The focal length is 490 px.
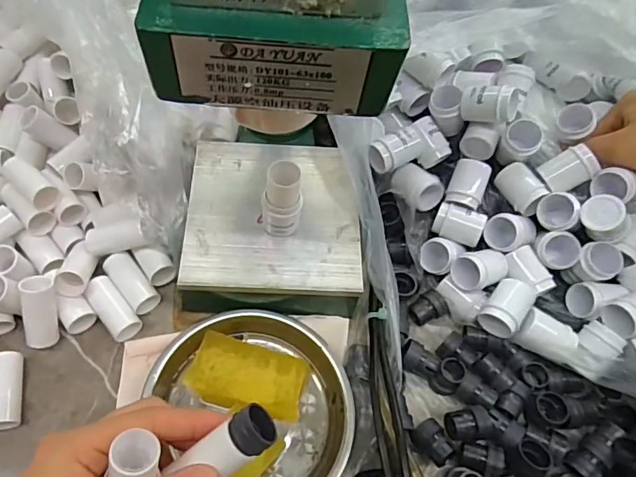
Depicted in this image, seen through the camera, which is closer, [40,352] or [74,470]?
[74,470]

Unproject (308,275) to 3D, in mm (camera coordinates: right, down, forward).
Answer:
(-6, 24, 325)

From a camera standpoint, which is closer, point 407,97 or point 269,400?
point 269,400

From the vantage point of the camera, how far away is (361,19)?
0.174 metres

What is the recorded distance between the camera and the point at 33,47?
16.00 inches

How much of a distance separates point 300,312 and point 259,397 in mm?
68

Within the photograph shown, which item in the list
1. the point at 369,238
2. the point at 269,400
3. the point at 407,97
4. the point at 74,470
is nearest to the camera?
the point at 74,470

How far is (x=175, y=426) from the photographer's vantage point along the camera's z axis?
0.229 metres

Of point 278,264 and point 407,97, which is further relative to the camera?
point 407,97

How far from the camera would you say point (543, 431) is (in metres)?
0.322

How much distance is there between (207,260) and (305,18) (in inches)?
7.51

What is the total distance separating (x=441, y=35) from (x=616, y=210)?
0.165 m

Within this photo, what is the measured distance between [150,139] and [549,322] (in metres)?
0.296

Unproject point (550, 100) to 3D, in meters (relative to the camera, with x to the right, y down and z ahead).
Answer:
(0.186, -0.111, 0.408)

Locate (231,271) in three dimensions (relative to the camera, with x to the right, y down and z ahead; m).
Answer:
(-0.057, 0.022, 0.320)

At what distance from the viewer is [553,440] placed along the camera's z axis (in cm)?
31.8

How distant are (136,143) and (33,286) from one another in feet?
0.382

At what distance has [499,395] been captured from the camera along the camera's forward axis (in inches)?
13.06

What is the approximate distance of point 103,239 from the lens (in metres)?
0.348

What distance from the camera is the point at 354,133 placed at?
0.357 meters

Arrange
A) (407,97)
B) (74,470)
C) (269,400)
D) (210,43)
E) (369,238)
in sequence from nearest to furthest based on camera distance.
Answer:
(210,43) < (74,470) < (269,400) < (369,238) < (407,97)

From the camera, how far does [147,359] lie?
1.094 ft

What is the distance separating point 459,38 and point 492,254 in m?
0.154
